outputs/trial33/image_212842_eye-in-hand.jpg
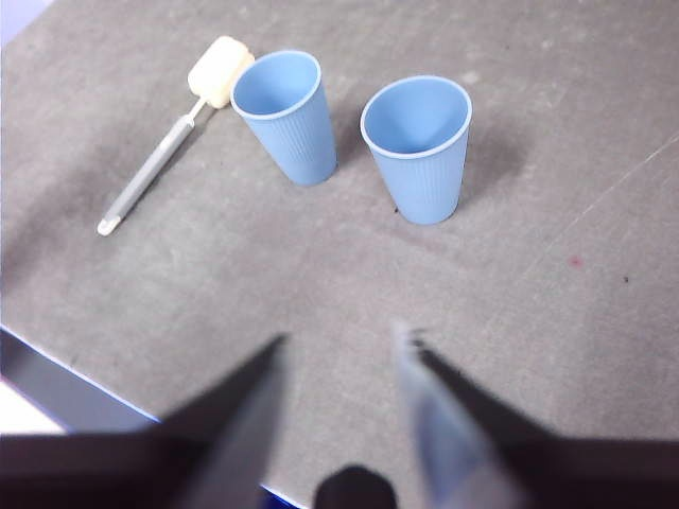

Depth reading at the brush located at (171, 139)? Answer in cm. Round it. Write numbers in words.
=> Fifty-five centimetres.
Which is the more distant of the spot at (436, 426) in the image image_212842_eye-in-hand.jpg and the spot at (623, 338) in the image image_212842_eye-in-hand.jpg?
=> The spot at (623, 338) in the image image_212842_eye-in-hand.jpg.
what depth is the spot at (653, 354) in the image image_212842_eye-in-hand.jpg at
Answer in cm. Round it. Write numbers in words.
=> Thirty-four centimetres.
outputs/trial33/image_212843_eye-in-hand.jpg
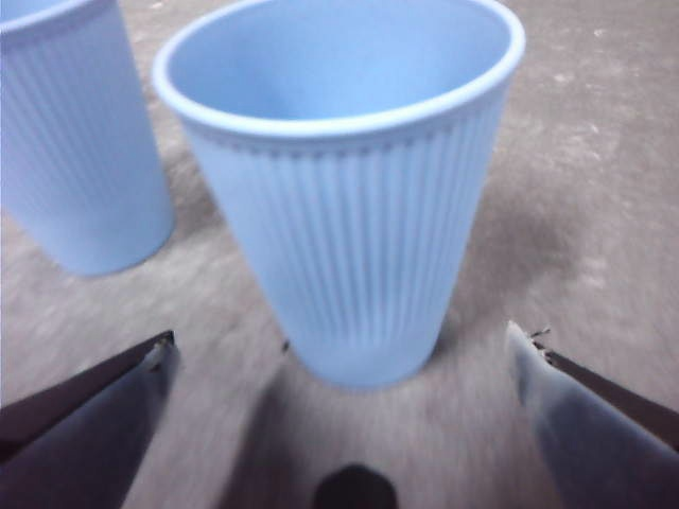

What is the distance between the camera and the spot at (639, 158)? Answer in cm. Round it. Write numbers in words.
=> Twenty-four centimetres.
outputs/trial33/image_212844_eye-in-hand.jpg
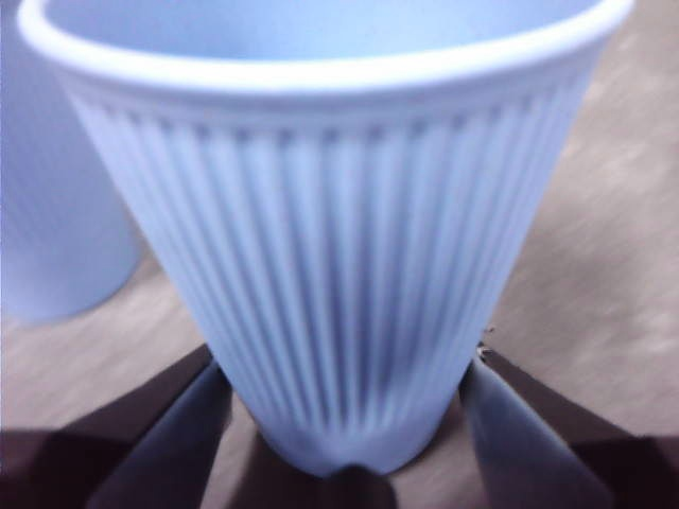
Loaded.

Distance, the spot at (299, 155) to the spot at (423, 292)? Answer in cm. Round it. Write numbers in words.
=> Three centimetres.
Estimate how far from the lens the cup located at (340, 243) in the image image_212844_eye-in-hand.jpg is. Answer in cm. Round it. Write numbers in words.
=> Six centimetres.
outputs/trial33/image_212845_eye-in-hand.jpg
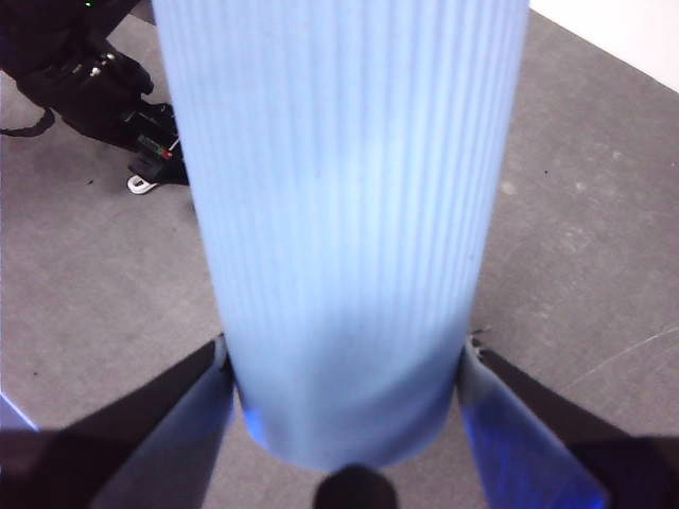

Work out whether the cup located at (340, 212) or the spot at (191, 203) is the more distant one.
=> The spot at (191, 203).
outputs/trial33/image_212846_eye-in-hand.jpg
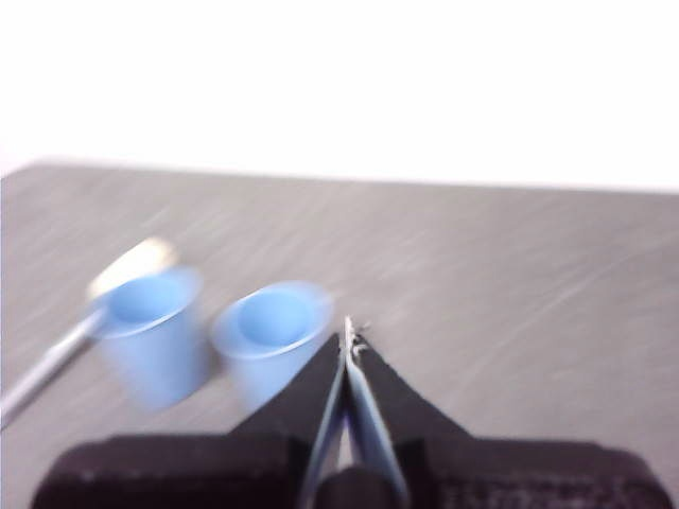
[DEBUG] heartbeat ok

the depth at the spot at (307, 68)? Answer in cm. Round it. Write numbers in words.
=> Seventy-six centimetres.
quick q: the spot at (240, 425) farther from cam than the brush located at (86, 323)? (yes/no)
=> No.
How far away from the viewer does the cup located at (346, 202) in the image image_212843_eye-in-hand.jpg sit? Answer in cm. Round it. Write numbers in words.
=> Nine centimetres.
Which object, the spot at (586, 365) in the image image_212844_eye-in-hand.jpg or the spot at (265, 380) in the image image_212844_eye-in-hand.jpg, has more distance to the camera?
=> The spot at (586, 365) in the image image_212844_eye-in-hand.jpg.
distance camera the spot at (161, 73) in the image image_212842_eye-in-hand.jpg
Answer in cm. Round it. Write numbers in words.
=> Sixty-five centimetres.
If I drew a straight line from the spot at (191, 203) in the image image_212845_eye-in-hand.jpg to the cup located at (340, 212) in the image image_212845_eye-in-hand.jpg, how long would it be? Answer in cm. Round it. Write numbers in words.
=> Thirty-eight centimetres.
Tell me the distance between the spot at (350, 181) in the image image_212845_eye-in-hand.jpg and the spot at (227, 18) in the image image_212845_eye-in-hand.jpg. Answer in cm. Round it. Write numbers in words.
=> Three centimetres.
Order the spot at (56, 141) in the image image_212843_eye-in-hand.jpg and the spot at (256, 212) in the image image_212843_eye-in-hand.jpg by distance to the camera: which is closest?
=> The spot at (256, 212) in the image image_212843_eye-in-hand.jpg.
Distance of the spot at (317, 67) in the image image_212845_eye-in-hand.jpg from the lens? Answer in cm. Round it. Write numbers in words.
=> Seven centimetres.
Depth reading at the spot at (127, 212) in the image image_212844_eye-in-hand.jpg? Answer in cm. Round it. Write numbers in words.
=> Nineteen centimetres.
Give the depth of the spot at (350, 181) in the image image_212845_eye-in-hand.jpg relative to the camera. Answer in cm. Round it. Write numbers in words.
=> Seven centimetres.
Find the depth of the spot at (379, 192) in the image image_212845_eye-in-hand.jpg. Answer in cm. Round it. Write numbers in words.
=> Eight centimetres.
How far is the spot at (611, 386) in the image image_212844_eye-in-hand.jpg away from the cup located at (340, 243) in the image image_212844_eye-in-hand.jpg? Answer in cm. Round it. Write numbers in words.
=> Twelve centimetres.
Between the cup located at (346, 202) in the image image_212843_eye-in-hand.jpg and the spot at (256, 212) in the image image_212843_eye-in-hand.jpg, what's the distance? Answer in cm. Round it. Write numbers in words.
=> Two centimetres.
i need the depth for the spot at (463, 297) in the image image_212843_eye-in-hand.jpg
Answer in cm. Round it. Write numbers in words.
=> Nineteen centimetres.
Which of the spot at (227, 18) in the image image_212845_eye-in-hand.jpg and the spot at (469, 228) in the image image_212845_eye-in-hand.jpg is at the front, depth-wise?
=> The spot at (227, 18) in the image image_212845_eye-in-hand.jpg.
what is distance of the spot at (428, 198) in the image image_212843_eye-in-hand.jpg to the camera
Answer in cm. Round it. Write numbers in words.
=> Ten centimetres.
